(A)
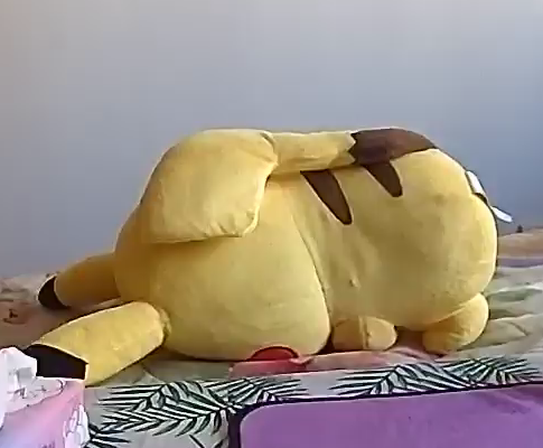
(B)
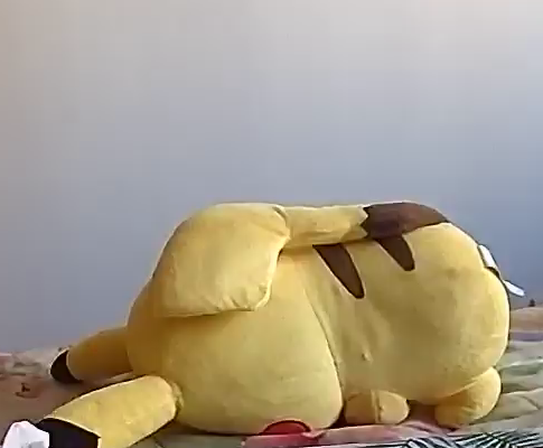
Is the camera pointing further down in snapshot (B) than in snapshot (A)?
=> no
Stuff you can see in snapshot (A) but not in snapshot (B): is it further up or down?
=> down
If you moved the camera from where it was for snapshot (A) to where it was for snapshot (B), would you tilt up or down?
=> up
